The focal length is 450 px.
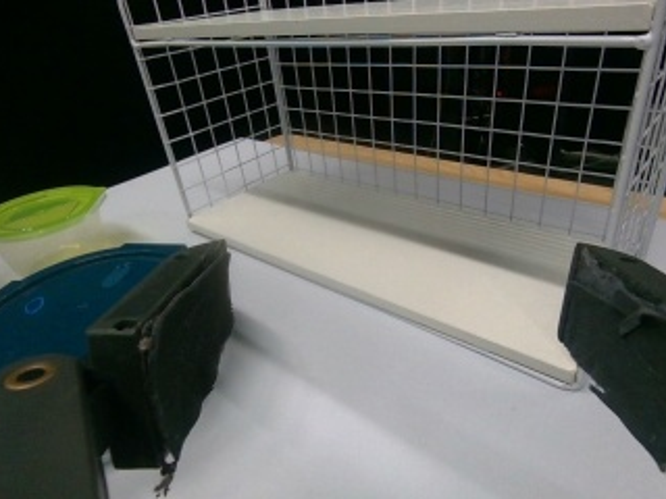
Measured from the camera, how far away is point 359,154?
634mm

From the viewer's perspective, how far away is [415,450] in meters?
0.23

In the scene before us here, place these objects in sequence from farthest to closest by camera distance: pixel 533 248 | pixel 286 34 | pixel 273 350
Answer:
pixel 533 248, pixel 273 350, pixel 286 34

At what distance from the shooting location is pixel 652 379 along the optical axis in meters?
0.07

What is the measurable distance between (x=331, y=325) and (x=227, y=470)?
0.12 metres

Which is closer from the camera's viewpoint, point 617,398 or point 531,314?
point 617,398

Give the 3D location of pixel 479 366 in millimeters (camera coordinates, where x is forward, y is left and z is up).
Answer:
(276, -91, -73)

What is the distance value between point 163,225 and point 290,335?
25.6cm

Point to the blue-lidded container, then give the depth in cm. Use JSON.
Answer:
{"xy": [26, 312], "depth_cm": 26.8}

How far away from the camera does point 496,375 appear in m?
0.27

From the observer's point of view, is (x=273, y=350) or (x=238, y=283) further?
(x=238, y=283)

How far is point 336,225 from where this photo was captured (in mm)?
428

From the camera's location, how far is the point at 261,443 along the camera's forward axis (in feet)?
0.82

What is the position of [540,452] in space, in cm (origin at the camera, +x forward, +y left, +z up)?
(22.4, -10.5, -10.3)

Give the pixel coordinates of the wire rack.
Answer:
(411, 134)

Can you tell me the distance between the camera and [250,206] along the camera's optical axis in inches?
19.24

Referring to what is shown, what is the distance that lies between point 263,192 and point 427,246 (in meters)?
0.22

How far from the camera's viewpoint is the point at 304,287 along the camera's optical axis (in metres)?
0.37

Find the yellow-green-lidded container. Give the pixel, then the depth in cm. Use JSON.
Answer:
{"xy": [40, 223], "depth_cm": 42.8}

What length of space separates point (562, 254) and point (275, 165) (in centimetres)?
38.4
